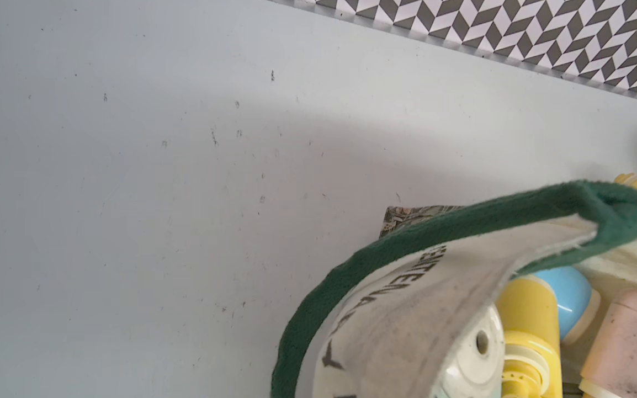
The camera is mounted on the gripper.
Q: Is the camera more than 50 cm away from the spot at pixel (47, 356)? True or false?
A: false
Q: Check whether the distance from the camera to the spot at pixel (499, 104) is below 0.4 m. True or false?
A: false
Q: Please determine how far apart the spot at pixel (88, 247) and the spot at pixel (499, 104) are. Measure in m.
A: About 0.484 m, straight-line.
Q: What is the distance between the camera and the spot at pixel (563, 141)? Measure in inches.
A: Roughly 19.2 in.
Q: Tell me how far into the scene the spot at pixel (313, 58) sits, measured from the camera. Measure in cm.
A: It's about 44.6 cm away.
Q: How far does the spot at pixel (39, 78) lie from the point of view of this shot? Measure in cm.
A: The spot at pixel (39, 78) sits about 36.0 cm away.
